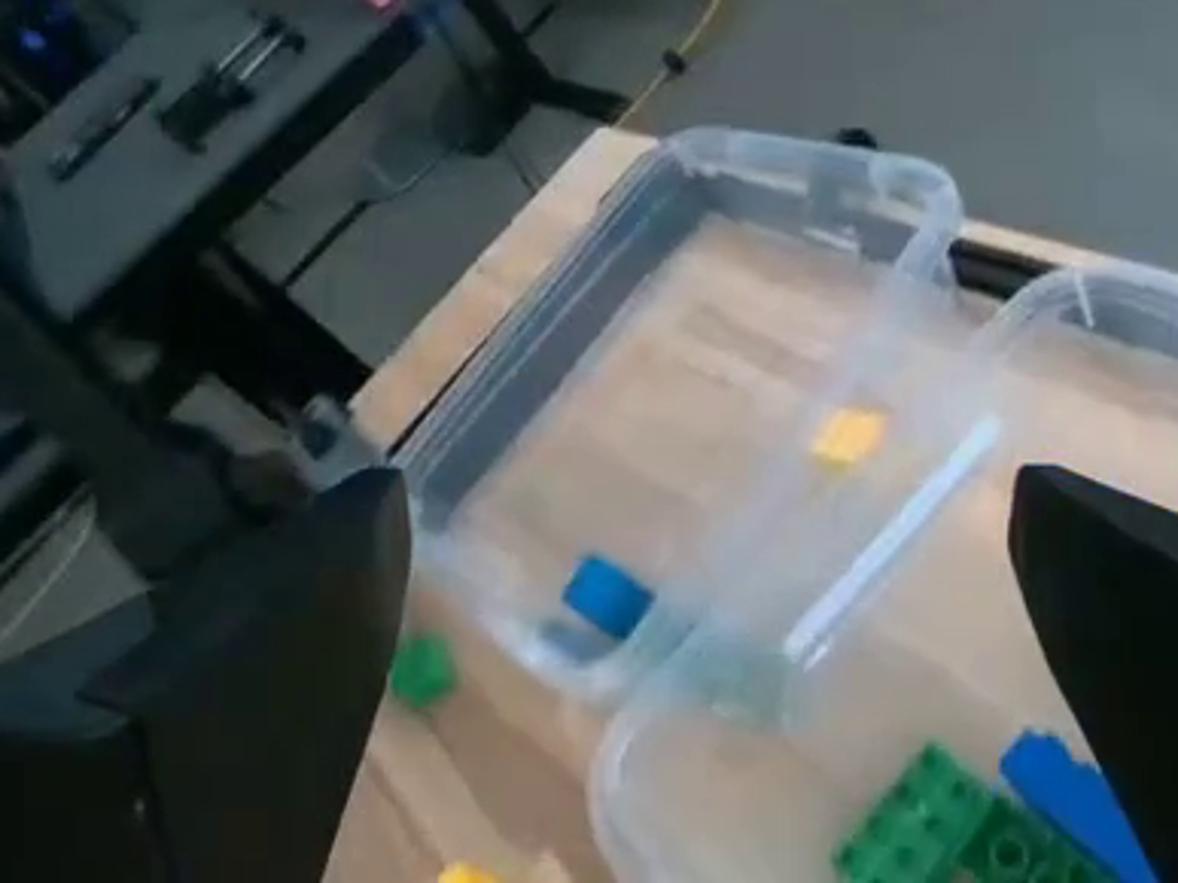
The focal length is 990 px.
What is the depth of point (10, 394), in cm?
51.9
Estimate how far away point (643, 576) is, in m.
0.543
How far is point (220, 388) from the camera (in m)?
0.969
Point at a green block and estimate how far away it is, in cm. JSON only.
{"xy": [421, 680], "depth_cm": 56.0}
